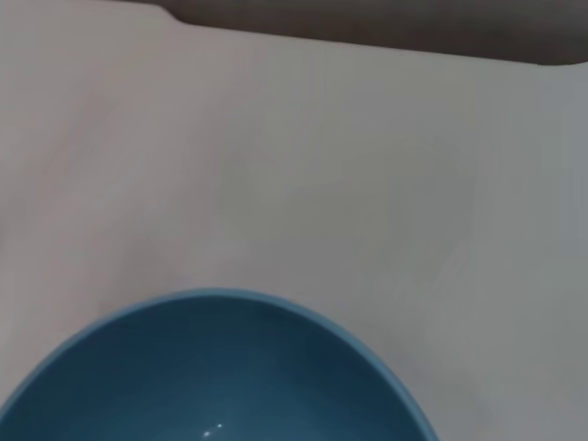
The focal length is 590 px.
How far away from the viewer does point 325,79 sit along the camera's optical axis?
427mm

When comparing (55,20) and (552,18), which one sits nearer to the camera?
(552,18)

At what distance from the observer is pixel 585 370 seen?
0.28 m

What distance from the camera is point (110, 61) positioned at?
471 millimetres

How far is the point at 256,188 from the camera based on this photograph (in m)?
0.37

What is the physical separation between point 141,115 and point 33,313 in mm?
162

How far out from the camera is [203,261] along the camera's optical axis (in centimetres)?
34.0

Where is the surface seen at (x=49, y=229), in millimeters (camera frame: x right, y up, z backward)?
(-152, -6, -370)

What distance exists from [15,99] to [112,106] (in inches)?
3.20

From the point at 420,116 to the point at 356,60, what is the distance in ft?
0.25

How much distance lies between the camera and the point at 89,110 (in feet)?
1.43

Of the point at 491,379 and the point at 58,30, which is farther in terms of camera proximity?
the point at 58,30

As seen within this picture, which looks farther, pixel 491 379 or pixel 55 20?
pixel 55 20

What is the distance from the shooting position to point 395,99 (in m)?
0.41

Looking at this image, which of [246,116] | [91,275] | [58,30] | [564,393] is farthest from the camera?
[58,30]

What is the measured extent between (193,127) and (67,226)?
106 millimetres

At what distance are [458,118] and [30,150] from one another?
0.960 ft

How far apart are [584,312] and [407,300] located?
0.09 meters

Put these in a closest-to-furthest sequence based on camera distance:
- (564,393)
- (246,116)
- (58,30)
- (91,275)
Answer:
(564,393) → (91,275) → (246,116) → (58,30)

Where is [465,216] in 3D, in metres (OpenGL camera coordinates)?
(0.097, 0.002, -0.338)

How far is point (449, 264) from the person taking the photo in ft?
1.05

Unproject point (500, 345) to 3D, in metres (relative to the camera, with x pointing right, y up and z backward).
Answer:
(0.100, -0.061, -0.289)

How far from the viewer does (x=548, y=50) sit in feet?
1.45
